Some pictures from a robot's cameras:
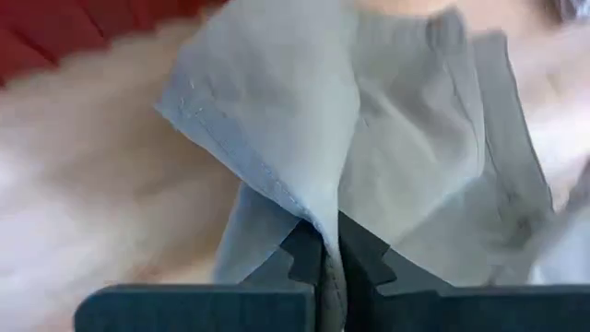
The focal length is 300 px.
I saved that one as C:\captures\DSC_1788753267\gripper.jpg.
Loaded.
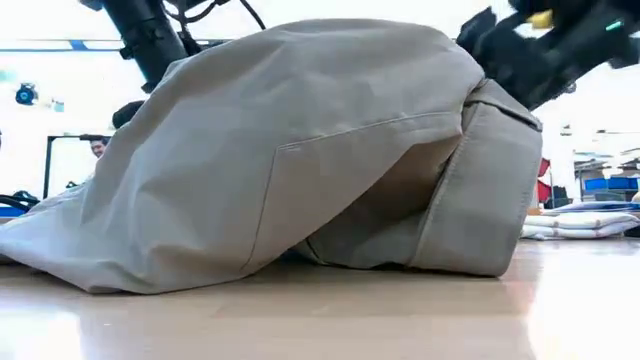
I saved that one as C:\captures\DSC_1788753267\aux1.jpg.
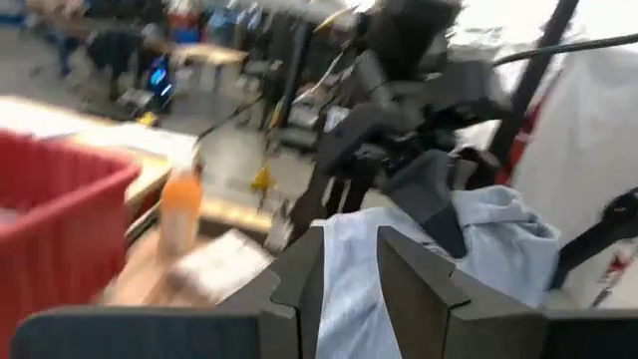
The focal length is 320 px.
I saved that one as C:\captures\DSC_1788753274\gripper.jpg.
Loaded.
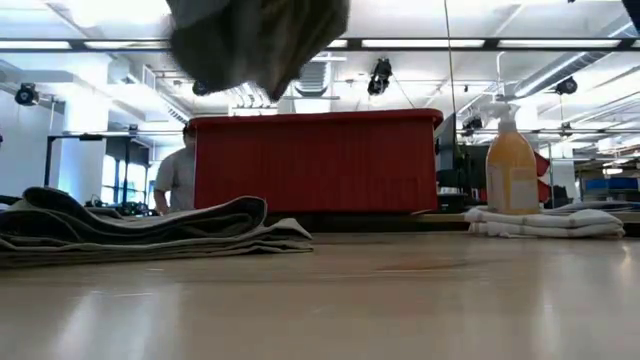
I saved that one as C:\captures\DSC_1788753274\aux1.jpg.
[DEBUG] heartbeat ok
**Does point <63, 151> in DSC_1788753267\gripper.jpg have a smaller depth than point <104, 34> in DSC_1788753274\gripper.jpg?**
yep

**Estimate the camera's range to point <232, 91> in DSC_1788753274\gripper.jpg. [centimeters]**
about 512.8 cm

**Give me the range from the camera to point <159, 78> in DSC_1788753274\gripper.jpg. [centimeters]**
about 410.8 cm

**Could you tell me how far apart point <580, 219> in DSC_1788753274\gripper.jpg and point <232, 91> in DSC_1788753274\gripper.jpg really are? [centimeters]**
about 466.6 cm

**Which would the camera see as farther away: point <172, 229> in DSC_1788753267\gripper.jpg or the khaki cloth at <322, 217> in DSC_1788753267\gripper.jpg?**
point <172, 229> in DSC_1788753267\gripper.jpg

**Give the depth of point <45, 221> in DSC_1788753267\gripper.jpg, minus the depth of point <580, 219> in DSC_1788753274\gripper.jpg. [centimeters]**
-197.0 cm

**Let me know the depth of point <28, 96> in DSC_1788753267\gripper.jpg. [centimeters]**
about 18.0 cm

